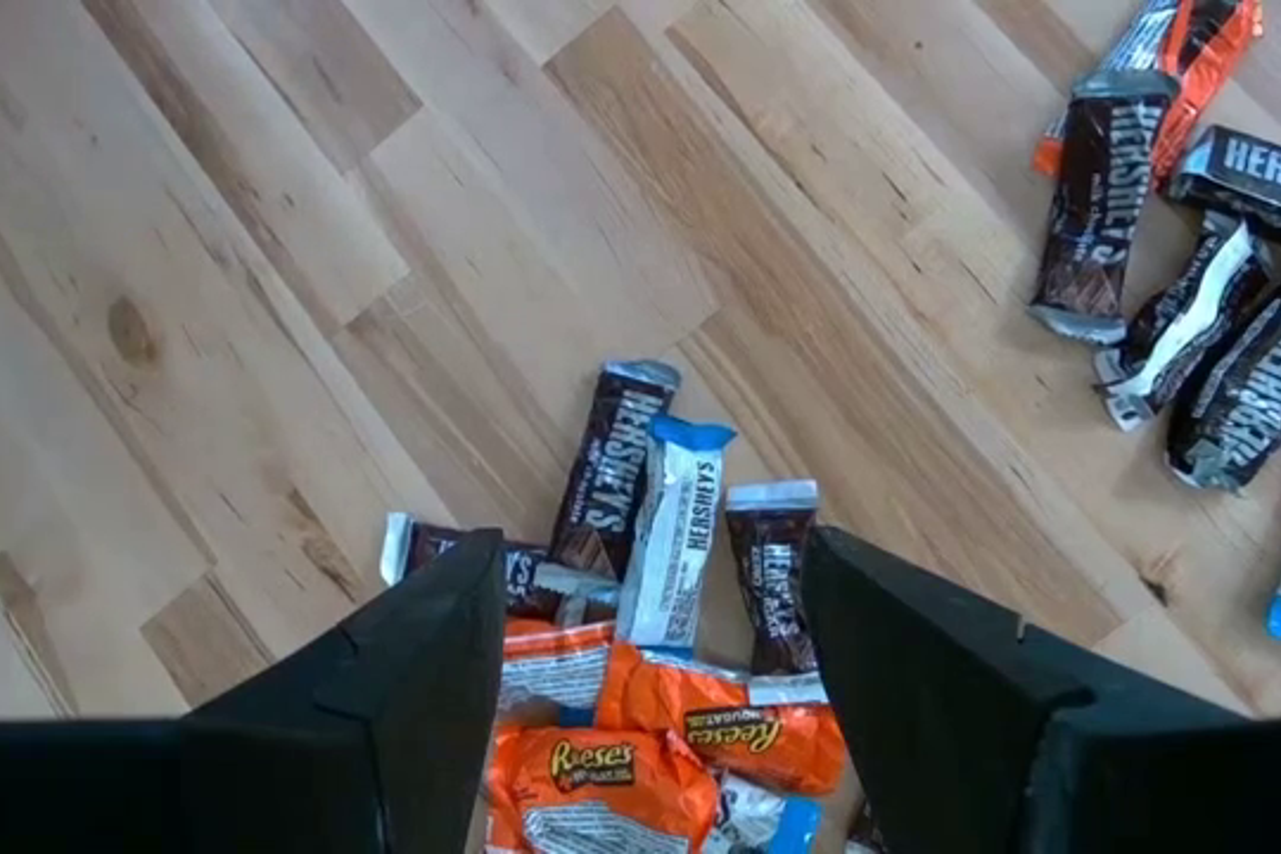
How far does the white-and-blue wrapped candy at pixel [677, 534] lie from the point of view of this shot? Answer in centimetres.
Roughly 26 cm
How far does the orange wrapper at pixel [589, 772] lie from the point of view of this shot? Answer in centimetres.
Roughly 25 cm
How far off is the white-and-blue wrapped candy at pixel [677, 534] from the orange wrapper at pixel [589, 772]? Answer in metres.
Roughly 0.08 m
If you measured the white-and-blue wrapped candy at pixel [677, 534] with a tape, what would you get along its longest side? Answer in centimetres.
Roughly 8 cm
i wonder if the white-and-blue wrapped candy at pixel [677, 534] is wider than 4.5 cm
No
